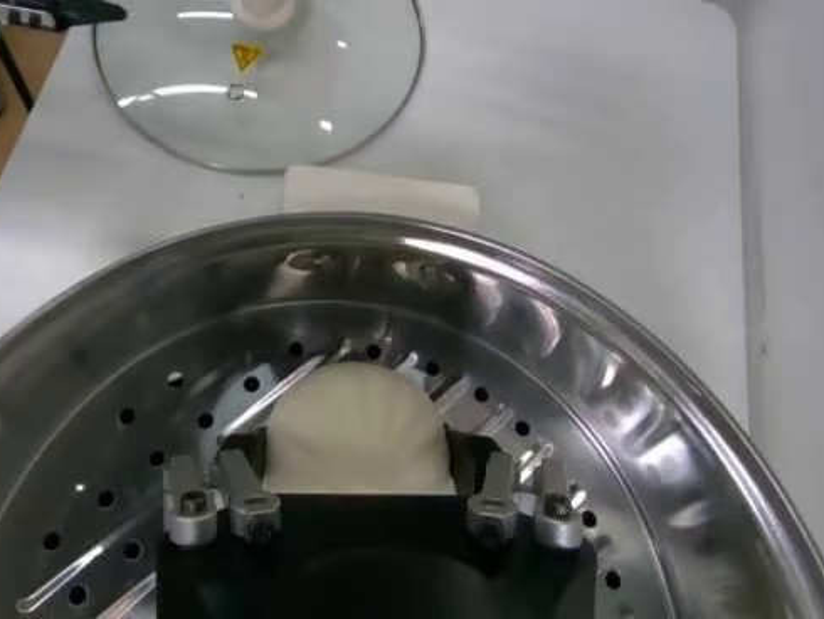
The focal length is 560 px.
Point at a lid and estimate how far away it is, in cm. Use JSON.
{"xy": [256, 76], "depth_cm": 46.0}
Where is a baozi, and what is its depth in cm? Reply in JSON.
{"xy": [355, 429], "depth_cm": 22.8}
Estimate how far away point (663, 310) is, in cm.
43.5
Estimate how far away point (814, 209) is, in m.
0.40
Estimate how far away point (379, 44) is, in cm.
48.1
